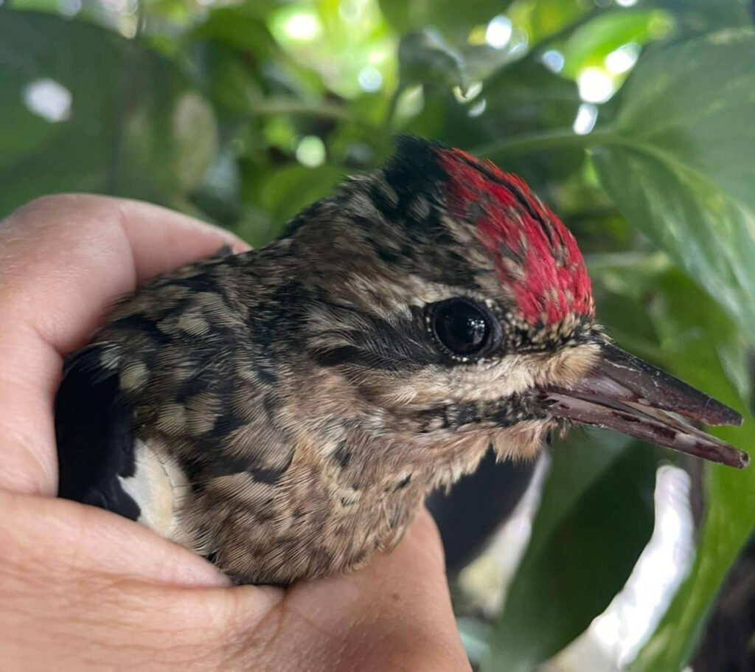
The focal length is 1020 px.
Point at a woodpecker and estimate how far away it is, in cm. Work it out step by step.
Location: (352, 370)
Endpoints: (61, 454), (590, 307)
Size in the image = sqrt((590 - 61)**2 + (454 - 307)**2) = 549 px
Actual size ~ 6.2 cm
Depth = focal length * actual size / size in the image = 1020 * 6.2 / 549 = 11.5 cm
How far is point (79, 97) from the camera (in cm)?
15.5
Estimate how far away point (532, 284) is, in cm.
10.9
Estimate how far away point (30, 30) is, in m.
0.153
